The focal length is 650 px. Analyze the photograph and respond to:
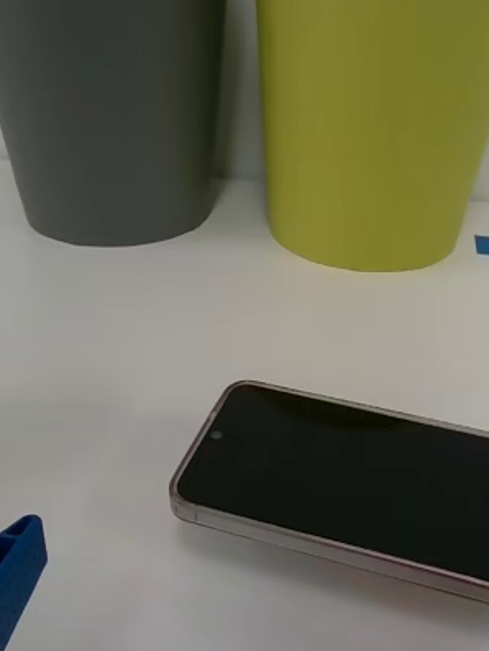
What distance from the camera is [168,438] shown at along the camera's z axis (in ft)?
1.062

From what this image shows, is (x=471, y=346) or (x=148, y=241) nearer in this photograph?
(x=471, y=346)

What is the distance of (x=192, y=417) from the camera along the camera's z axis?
33.7cm

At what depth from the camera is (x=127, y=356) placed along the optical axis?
0.383 metres

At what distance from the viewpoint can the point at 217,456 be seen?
25.9 cm

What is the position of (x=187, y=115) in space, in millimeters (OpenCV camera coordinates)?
(-42, -156, 485)

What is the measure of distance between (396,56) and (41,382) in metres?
0.284

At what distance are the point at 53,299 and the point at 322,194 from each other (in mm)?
199

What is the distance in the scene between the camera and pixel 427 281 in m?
0.471

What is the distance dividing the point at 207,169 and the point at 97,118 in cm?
11.6

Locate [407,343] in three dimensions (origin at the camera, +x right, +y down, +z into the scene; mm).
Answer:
(103, 11, 399)

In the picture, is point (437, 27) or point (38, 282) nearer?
point (437, 27)

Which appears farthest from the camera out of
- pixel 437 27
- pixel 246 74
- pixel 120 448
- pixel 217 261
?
pixel 246 74

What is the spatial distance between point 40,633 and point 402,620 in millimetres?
134

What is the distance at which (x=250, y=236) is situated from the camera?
530mm

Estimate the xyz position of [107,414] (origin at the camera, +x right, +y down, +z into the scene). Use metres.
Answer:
(-0.071, 0.046, 0.339)

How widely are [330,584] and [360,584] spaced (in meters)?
0.012

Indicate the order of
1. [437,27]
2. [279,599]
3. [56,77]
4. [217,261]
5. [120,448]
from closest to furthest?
[279,599] → [120,448] → [437,27] → [56,77] → [217,261]

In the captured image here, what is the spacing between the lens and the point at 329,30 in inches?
15.42

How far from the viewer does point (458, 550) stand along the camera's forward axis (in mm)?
220

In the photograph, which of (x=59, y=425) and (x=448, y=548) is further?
(x=59, y=425)

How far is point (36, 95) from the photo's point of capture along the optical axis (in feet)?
1.465

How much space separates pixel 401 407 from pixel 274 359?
0.080 metres
